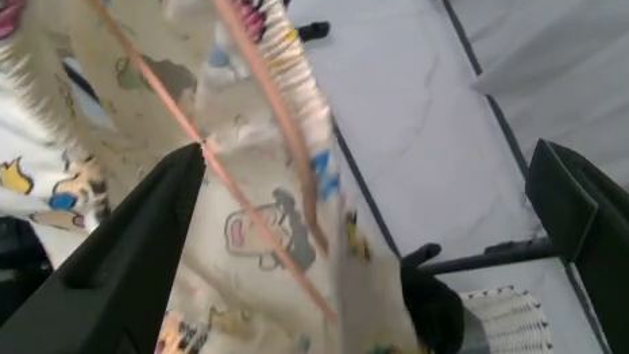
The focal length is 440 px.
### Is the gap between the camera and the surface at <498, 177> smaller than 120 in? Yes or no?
Yes

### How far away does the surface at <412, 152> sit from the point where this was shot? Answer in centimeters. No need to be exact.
130

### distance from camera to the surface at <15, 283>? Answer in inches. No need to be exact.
29

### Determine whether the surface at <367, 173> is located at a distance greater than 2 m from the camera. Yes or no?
No

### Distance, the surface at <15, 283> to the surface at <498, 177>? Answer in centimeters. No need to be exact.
127

